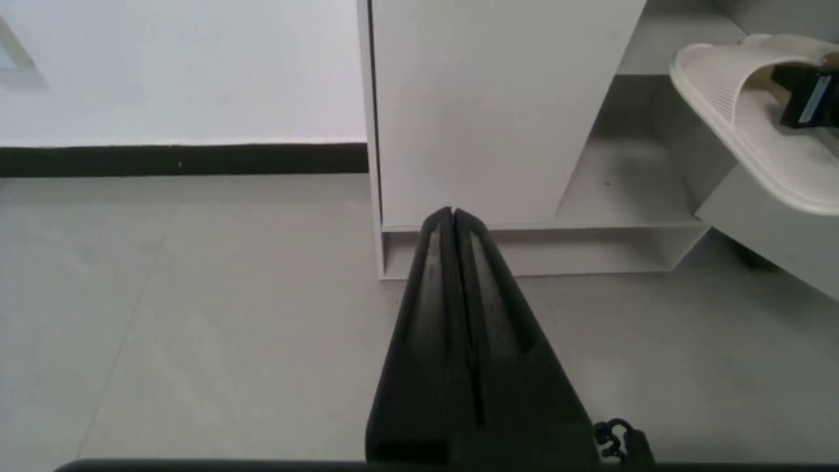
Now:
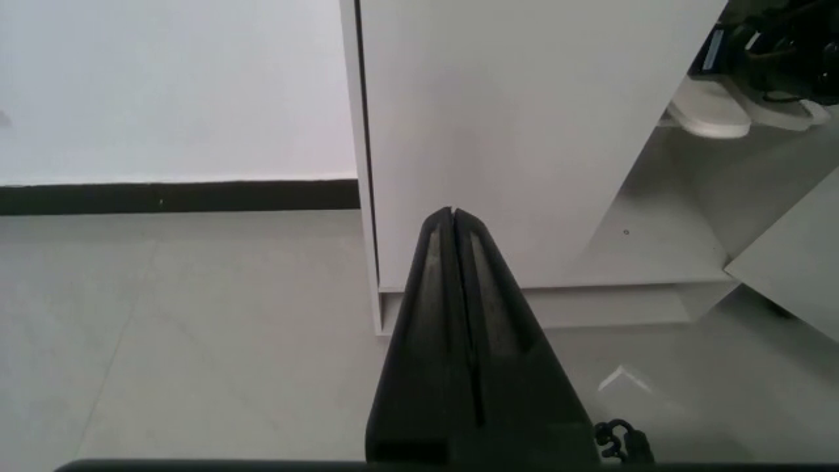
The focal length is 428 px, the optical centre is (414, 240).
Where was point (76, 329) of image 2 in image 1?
[106, 276]
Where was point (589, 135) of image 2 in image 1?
[564, 72]
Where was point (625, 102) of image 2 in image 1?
[593, 41]
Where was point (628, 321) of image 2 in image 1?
[610, 268]
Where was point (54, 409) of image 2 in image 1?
[90, 342]
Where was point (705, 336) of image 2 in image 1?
[681, 282]
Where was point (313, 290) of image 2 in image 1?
[323, 241]
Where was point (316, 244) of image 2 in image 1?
[324, 202]
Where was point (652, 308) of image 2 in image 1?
[632, 257]
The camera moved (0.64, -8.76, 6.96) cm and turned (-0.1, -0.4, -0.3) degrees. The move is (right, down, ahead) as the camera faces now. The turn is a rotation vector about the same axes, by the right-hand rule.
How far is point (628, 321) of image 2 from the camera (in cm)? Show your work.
Same point in image 1: (610, 268)
Lens distortion: small
With the camera's turn undone = (610, 268) rotated by (0.1, 0.4, 0.3) degrees = (613, 268)
Parallax in y = 268 − 321 = -53 px
Pixels from centre = 268 − 240 = 28 px
Depth = (focal length × move down − pixels from centre × move ahead) / parallax = (428 × (-8.76) − 28 × 6.96) / (-53) = (-3749.28 − 194.88) / (-53) = -3944.16 / (-53) = 74.4 cm
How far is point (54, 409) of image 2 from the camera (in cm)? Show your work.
Same point in image 1: (90, 342)
Lens distortion: small
With the camera's turn undone = (90, 342) rotated by (0.1, 0.4, 0.3) degrees = (94, 339)
Parallax in y = 339 − 409 = -70 px
Pixels from centre = 339 − 240 = 99 px
Depth = (focal length × move down − pixels from centre × move ahead) / parallax = (428 × (-8.76) − 99 × 6.96) / (-70) = (-3749.28 − 689.04) / (-70) = -4438.32 / (-70) = 63.4 cm
